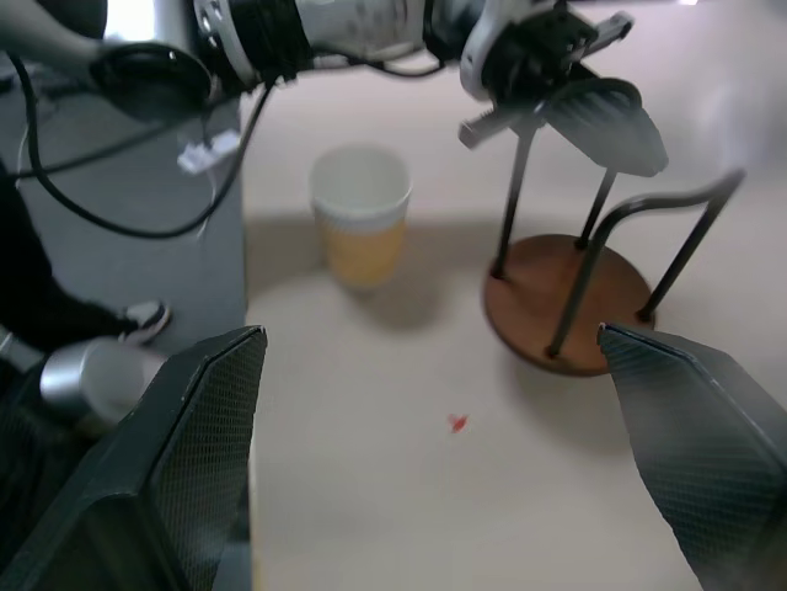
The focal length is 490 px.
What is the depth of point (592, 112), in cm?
24.7
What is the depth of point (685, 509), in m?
0.075
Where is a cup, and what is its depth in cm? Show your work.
Location: (362, 187)
Endpoints: (316, 216), (405, 216)
Size in pixels = 405 − 316 = 89 px
Physical size ≈ 6.2 cm
Depth = focal length × physical size ÷ size in pixels = 490 × 6.2 ÷ 89 = 34.1 cm
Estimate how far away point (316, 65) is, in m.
0.315
